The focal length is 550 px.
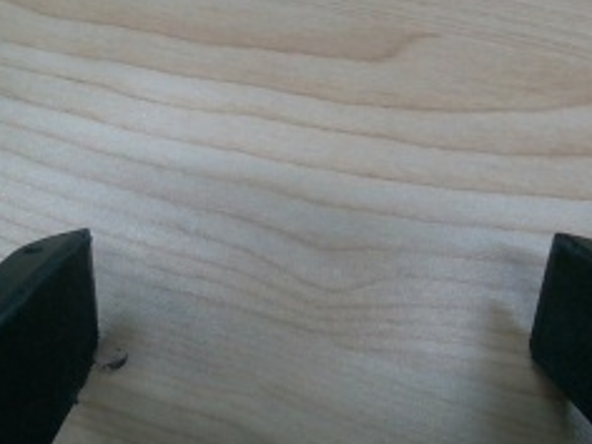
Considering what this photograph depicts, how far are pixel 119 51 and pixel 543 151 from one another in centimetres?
10.4

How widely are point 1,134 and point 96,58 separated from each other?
1.18 inches

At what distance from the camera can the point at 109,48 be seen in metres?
0.137

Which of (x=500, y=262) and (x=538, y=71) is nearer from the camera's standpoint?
(x=500, y=262)

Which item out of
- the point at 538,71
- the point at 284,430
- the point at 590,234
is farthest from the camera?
the point at 538,71

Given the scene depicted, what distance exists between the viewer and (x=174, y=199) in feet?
0.382

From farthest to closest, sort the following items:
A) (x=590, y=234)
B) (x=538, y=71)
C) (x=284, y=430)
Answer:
(x=538, y=71) > (x=590, y=234) > (x=284, y=430)

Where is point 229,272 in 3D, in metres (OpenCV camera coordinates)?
(-0.013, 0.010, 0.109)

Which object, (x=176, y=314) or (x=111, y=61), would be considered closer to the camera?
(x=176, y=314)

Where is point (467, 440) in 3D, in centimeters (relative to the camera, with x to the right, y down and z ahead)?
(3.0, 3.8, 9.6)

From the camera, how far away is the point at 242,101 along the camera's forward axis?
0.130 m

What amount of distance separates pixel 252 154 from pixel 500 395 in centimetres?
7.0

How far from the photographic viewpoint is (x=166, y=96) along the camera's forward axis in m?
0.130

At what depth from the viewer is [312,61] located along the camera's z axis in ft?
0.450

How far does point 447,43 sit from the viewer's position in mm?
142

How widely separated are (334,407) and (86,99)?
0.297ft

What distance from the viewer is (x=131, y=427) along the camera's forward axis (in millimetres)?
94

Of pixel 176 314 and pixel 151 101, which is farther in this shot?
pixel 151 101

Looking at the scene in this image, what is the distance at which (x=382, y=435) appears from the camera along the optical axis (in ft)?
0.314

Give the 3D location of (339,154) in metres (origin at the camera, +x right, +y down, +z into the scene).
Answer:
(0.010, -0.015, 0.124)

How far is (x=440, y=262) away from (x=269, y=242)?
1.37 inches

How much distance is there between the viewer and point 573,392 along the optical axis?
0.274ft

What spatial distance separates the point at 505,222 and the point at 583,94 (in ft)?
0.142
